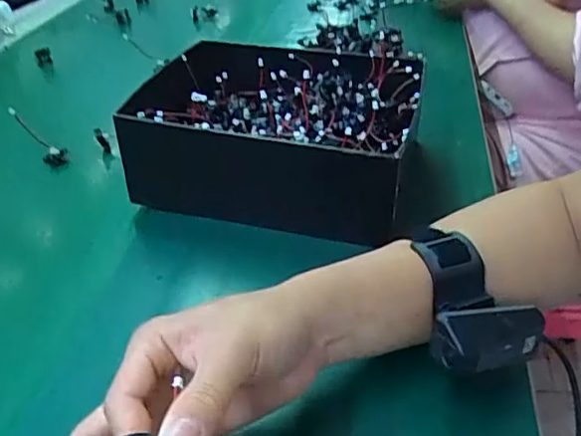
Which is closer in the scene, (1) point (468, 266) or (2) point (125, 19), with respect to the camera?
(1) point (468, 266)

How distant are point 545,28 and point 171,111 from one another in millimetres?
608

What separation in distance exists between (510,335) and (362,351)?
83 mm

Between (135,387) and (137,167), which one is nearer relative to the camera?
(135,387)

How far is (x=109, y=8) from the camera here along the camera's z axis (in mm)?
1143

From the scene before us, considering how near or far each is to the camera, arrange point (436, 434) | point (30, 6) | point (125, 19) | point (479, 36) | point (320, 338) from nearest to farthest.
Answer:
point (320, 338)
point (436, 434)
point (479, 36)
point (125, 19)
point (30, 6)

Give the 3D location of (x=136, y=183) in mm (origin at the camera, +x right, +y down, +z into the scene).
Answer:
(-133, -30, 499)

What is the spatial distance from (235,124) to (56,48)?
3.380ft

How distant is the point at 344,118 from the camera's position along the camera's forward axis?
1.603ft

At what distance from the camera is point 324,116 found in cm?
49.6

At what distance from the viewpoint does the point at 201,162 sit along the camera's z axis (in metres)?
0.472

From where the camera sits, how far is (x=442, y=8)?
35.96 inches

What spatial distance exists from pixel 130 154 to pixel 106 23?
83.8 centimetres

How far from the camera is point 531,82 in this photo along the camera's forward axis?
0.870 m

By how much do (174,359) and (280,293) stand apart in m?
0.066

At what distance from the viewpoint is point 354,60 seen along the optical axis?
22.16 inches

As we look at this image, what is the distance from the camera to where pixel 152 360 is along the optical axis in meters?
0.275

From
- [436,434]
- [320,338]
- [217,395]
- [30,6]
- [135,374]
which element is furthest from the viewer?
[30,6]

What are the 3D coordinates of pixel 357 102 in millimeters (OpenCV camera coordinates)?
(58, -100, 497)

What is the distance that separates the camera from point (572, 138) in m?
0.860

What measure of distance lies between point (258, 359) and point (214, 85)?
0.384 metres

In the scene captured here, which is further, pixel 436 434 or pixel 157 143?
pixel 157 143

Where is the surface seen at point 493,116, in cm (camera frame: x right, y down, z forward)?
(31.1, -15.5, 88.5)
